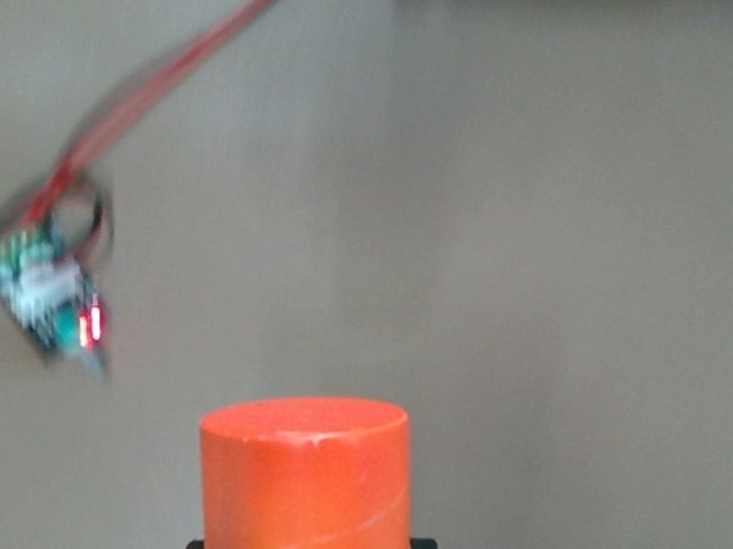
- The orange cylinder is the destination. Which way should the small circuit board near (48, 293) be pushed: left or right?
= right
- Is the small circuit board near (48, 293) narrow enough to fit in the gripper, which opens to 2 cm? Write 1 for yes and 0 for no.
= 0
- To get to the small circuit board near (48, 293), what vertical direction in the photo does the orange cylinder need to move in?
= up
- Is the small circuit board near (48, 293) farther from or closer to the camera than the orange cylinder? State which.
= farther
